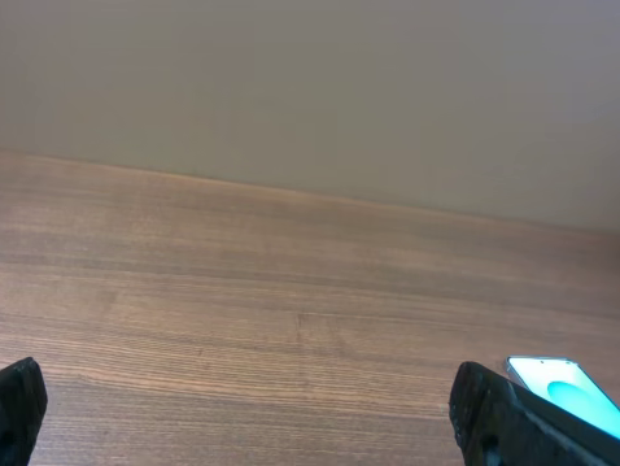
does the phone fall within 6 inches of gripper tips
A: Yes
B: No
B
